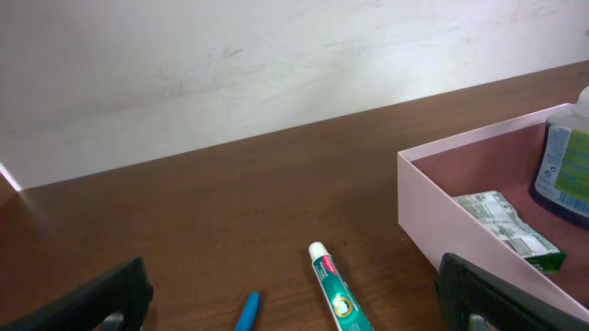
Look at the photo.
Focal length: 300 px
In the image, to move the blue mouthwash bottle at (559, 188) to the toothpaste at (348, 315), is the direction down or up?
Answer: Down
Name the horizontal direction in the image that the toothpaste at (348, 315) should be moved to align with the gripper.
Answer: Left
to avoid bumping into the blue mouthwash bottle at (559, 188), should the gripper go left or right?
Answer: Left
